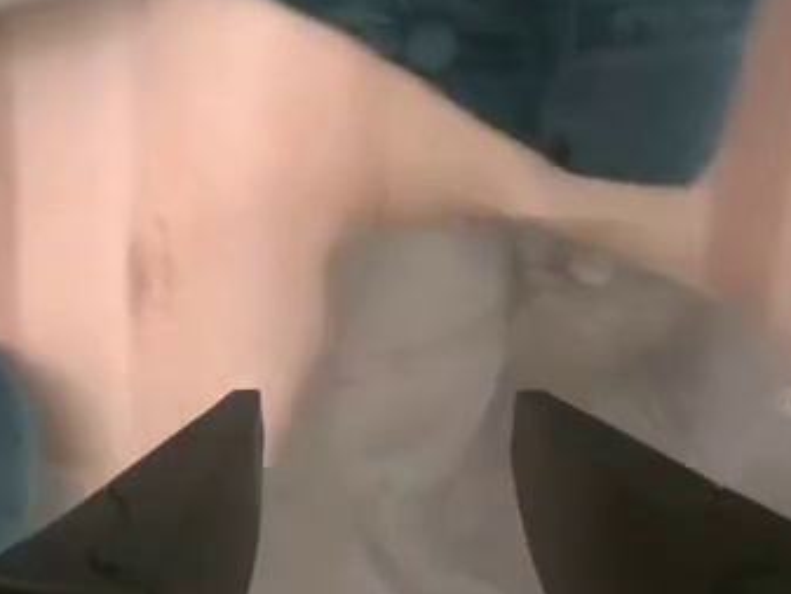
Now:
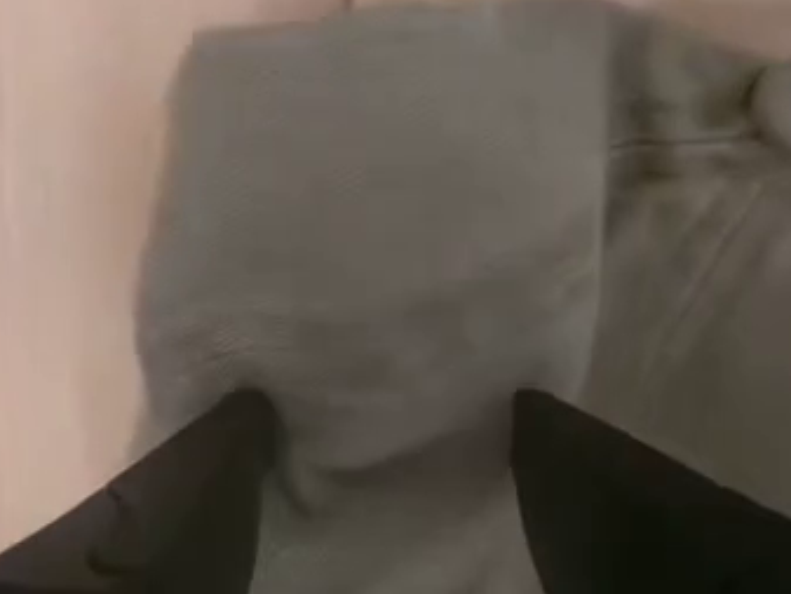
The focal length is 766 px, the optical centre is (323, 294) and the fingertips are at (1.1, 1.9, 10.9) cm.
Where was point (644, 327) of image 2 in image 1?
[531, 366]
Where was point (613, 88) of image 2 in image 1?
[506, 256]
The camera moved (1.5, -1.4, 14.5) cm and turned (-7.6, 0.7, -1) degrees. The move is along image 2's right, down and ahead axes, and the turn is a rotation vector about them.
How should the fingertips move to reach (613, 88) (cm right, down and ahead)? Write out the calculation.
In image 1: (506, 256)
Lens distortion: small
Corrected for the turn = (506, 256) rotated by (7.6, -0.7, 1) degrees = (500, 156)
Parallax in x = 500 - 613 = -113 px
Pixels from centre = 500 - 323 = 177 px
Depth = (focal length × move right - pixels from centre × move ahead) / parallax = (766 × 1.5 - 177 × 14.5) / (-113) = (1149 - 2566.5) / (-113) = -1417.5 / (-113) = 12.5 cm
Right of the camera = (x - centre x) × depth / focal length = (613 - 323) × 12.5 / 766 = 4.7 cm
Down from the camera = (y - centre y) × depth / focal length = (88 - 294) × 12.5 / 766 = -3.4 cm
Offset = (right, down, depth) - fingertips = (4.7, -3.4, 12.5) - (1.1, 1.9, 10.9) = (3.6, -5.3, 1.6) cm
Between the fingers? no
